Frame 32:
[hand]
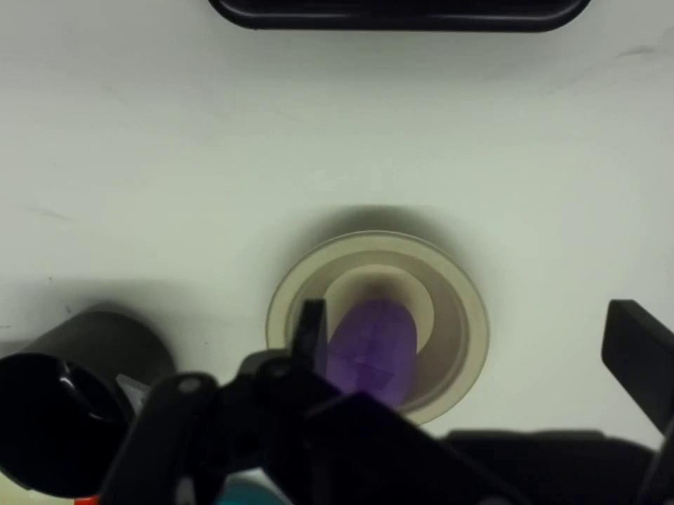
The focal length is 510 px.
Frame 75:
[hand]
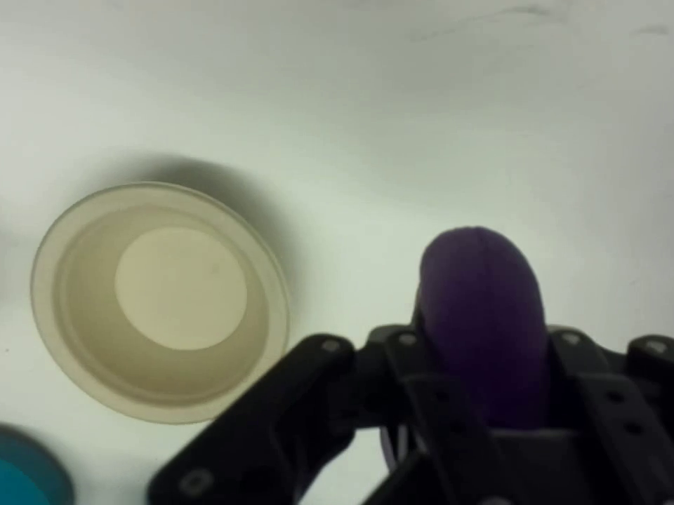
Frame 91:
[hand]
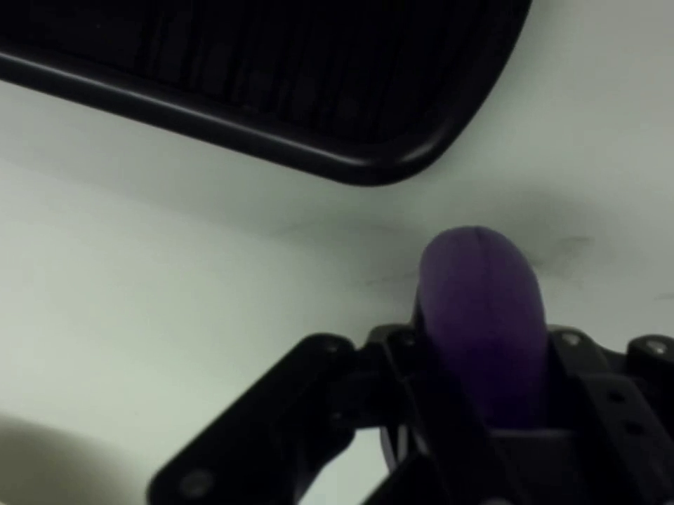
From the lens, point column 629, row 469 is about 7.5 cm away.
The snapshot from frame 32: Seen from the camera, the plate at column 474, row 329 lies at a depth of 36.4 cm.
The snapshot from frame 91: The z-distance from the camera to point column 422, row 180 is 19.8 cm.
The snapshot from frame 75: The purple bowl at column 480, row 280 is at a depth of 13.5 cm.
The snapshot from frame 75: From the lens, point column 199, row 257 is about 33.8 cm away.
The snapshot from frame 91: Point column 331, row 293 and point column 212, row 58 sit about 10.0 cm from each other.
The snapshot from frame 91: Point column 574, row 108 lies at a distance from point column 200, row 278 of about 15.9 cm.
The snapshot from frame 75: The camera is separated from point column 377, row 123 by 30.3 cm.
